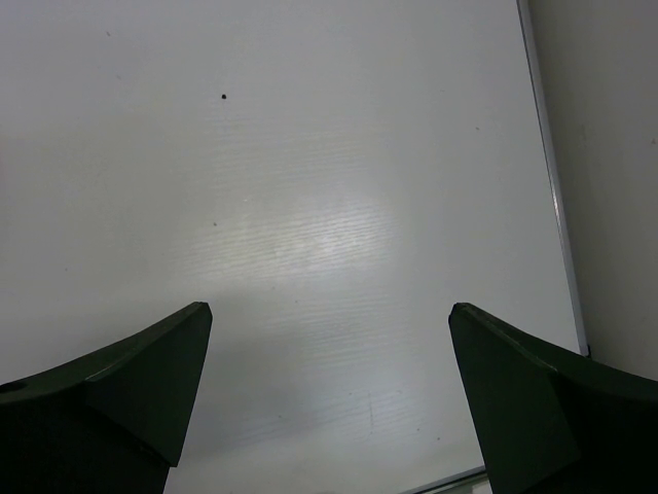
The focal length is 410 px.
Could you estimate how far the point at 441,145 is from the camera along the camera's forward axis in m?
0.36

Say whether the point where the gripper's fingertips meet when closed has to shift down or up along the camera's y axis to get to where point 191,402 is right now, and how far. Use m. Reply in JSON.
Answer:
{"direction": "down", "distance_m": 0.027}

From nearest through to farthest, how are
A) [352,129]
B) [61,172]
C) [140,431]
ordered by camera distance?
1. [140,431]
2. [61,172]
3. [352,129]

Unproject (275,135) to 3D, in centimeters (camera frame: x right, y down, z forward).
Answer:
(-4.8, -9.2, 31.9)

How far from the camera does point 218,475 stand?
29.1 centimetres

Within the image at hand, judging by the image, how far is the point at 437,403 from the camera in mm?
339

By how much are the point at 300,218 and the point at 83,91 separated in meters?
0.18

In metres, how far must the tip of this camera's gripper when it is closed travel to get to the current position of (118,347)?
0.07

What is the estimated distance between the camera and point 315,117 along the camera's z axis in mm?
328

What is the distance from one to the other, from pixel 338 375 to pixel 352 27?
0.29 metres

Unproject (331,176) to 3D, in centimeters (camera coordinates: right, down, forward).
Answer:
(-0.4, -6.1, 32.8)

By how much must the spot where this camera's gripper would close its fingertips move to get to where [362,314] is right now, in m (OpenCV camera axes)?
(0.024, 0.029, 0.179)

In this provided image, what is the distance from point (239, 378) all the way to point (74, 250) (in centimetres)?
14.6

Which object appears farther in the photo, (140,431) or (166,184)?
(166,184)

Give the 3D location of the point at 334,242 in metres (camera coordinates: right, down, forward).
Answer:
(-0.001, -0.008, 0.326)

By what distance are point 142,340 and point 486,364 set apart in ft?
0.31

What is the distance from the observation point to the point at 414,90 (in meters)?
0.35

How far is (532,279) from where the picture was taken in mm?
372

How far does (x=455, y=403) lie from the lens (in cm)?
34.4

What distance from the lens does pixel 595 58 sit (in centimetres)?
37.5

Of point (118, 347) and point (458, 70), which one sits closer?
point (118, 347)

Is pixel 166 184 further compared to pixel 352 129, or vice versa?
pixel 352 129

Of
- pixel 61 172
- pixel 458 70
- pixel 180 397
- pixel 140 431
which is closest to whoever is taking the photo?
pixel 140 431

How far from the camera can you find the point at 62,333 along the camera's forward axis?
272mm

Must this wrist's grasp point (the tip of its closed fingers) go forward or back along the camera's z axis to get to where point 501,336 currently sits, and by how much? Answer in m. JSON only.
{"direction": "back", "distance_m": 0.042}

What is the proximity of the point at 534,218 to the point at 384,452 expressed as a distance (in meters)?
0.25
